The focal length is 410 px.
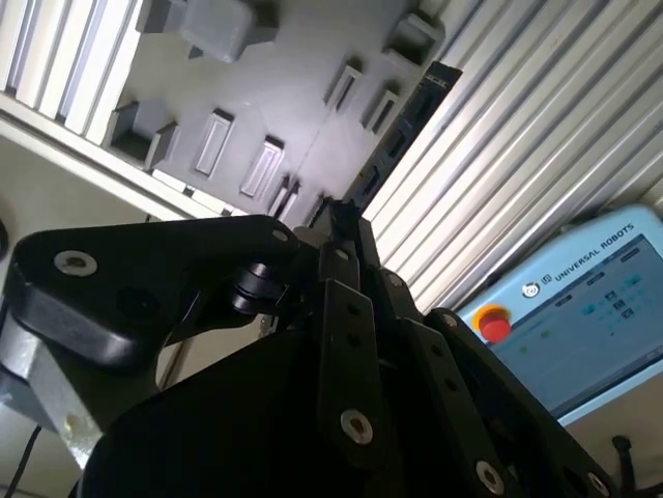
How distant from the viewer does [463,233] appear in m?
0.41

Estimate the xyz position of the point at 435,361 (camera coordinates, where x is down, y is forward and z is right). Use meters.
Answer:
(0.024, 0.086, 0.022)

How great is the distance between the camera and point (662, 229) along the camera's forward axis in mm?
367

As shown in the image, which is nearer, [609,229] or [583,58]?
[583,58]

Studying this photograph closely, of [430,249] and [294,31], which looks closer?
[294,31]

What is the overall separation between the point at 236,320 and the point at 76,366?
4.4 centimetres

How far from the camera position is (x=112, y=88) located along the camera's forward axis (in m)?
0.34

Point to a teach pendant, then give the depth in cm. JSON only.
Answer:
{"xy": [580, 311], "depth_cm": 41.4}

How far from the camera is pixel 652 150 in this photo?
1.198ft

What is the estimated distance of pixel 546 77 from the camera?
0.34m

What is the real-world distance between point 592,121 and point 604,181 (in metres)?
0.06

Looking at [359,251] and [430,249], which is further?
[430,249]

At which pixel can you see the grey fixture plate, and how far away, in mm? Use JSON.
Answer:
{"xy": [279, 93], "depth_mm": 334}

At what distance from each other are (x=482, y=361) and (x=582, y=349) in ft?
1.37

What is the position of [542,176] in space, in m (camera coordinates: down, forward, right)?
(-0.066, 0.376, 0.196)

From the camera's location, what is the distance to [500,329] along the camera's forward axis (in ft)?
1.30

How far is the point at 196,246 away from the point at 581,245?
0.39 m

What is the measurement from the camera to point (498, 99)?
343mm

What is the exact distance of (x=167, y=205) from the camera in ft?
1.28
